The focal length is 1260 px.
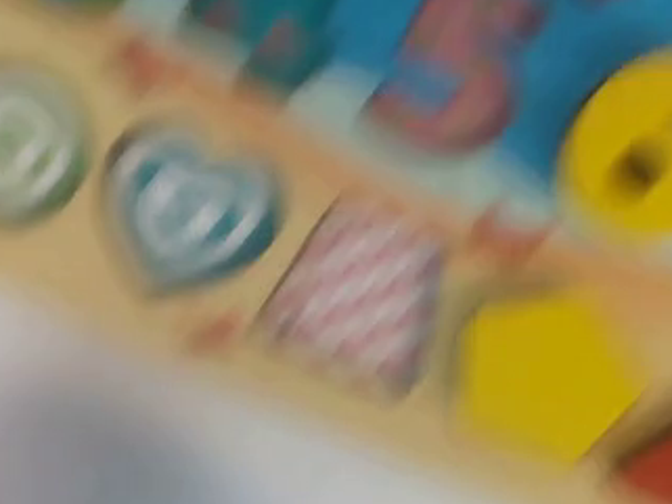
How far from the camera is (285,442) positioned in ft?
0.88

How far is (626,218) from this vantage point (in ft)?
0.84

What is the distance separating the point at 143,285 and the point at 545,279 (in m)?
0.09

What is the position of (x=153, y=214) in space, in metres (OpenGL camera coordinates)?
(-0.039, 0.008, -0.278)

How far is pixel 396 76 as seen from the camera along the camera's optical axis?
269 millimetres

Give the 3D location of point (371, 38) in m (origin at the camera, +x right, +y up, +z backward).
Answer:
(0.008, 0.045, -0.270)

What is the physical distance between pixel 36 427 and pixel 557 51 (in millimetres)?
138

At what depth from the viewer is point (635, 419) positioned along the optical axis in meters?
0.25

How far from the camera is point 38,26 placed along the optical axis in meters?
0.28

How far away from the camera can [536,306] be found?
25.7 cm

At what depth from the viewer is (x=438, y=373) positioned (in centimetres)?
26.3

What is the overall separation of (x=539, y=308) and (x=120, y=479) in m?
0.10

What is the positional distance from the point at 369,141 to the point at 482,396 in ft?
0.19

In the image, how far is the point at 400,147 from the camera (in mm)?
268

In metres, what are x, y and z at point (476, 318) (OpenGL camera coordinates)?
(0.029, -0.014, -0.259)

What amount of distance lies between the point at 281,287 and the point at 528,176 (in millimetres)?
57

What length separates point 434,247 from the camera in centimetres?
26.5

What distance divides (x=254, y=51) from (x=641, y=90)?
0.08 meters
